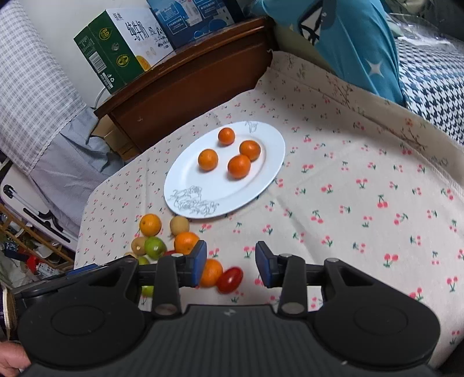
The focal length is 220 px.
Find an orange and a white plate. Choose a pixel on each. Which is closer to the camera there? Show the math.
Orange: pixel (239, 165), depth ~ 28.9 cm
White plate: pixel (195, 192), depth ~ 32.4 cm
Depths: 28.9 < 32.4
Closer to the camera: orange
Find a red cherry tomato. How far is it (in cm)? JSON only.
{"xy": [229, 280], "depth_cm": 20.0}
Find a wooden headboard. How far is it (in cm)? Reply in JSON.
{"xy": [223, 64], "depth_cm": 43.7}
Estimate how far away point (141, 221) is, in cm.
30.1
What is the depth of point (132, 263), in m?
0.084
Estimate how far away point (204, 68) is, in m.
0.437
